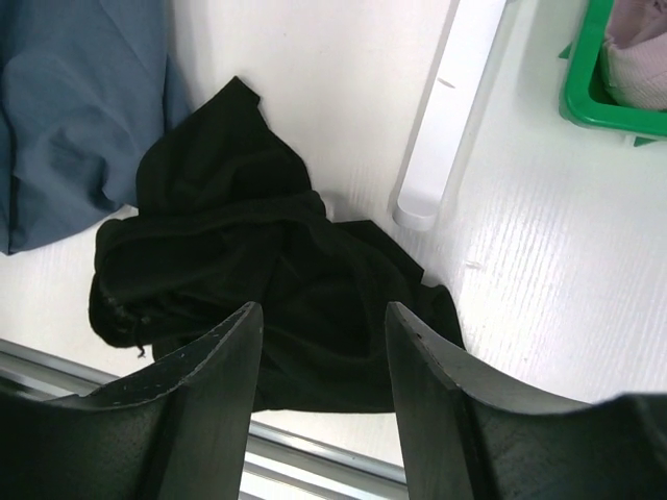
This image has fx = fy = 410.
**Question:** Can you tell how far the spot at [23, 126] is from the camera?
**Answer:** In this image, the depth of the spot at [23, 126] is roughly 13 in.

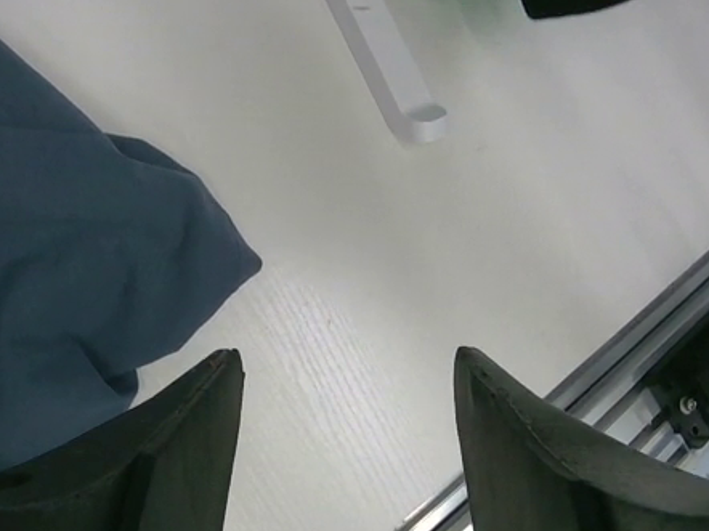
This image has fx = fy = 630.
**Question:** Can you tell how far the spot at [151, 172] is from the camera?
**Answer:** In this image, the depth of the spot at [151, 172] is roughly 12 in.

